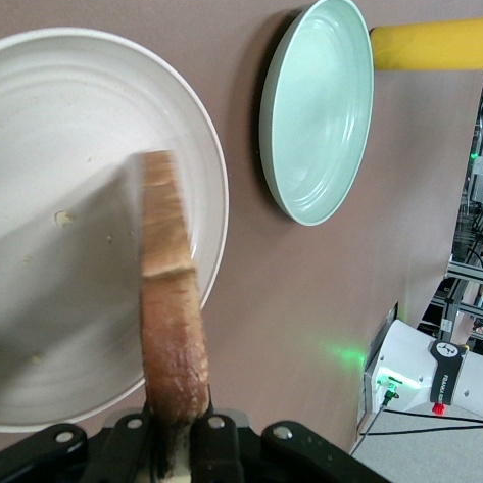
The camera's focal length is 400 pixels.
Planning a pinch grasp on the brown-crusted bread slice: how wide is it? Reply in plain English. I'd say 1.8 cm.
How far from the camera would you say the brown-crusted bread slice is? Reply in plain English. Maybe 11.2 cm.
Tell me the distance between the camera and the beige plate at pixel [0, 249]. Reply in plain English. 17.8 cm.
From this vantage point, how far off is the mint-green plate at pixel [316, 106]? Reply in plain English. It's about 37.5 cm away.
